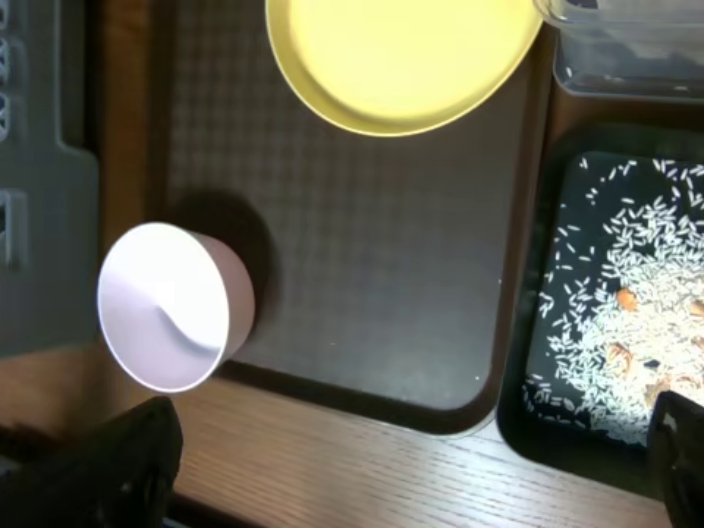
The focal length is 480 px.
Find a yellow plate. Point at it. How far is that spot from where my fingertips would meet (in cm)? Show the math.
Where the fingertips would meet: pixel (403, 437), depth ≈ 9.5 cm
Yellow plate: pixel (390, 63), depth ≈ 30.9 cm
Ahead = object depth - fingertip depth = 30.9 - 9.5 = 21.4 cm
Right of the fingertips ≈ -0.9 cm
Down from the fingertips ≈ -16.4 cm
Straight-line distance = sqrt(ahead^2 + right^2 + down^2) = sqrt(21.4^2 + (-0.9)^2 + (-16.4)^2) = 27.0 cm
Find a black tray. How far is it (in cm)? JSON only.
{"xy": [368, 222], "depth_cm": 32.4}
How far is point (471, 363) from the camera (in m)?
0.305
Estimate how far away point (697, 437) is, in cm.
8.0
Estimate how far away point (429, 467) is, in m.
0.320
